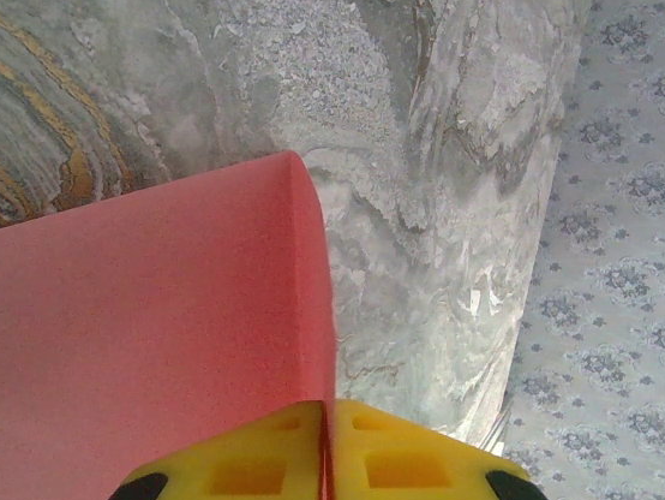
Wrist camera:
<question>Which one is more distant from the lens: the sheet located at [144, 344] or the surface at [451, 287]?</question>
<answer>the surface at [451, 287]</answer>
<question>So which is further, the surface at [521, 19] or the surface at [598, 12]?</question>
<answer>the surface at [598, 12]</answer>
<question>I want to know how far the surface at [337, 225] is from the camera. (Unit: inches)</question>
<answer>about 6.9 in</answer>
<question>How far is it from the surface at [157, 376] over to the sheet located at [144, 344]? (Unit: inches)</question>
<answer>about 0.4 in</answer>
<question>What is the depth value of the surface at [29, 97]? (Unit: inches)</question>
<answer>about 3.2 in</answer>
